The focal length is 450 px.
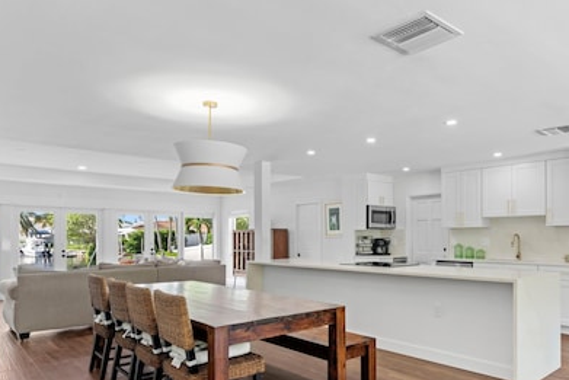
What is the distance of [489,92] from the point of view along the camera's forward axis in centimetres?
353

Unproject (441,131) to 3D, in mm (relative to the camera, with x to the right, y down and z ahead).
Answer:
(1669, -602, 4799)

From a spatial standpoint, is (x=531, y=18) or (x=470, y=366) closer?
(x=531, y=18)

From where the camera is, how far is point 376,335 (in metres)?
4.65

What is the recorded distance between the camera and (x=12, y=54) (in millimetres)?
3032

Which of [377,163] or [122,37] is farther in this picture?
[377,163]

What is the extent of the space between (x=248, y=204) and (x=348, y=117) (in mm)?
7104

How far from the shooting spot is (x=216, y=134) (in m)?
5.00

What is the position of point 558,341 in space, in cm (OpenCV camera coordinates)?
(251, 139, 390)

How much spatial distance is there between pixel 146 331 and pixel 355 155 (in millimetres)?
3929

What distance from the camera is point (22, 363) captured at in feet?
14.5

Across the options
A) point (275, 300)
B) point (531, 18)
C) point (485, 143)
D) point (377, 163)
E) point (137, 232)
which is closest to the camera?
point (531, 18)

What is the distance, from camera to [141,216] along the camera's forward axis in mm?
11082

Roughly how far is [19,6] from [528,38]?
106 inches

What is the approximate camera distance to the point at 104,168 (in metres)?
8.16

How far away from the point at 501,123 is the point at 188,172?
3.00m

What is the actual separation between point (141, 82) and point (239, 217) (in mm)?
8366

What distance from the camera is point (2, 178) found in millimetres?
8940

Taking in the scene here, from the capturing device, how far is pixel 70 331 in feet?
19.3

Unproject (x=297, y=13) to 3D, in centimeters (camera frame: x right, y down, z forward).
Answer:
(7, -88, 241)

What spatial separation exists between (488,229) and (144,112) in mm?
5193

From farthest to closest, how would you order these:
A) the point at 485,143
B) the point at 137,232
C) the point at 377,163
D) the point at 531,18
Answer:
the point at 137,232 → the point at 377,163 → the point at 485,143 → the point at 531,18

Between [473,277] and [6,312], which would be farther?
[6,312]
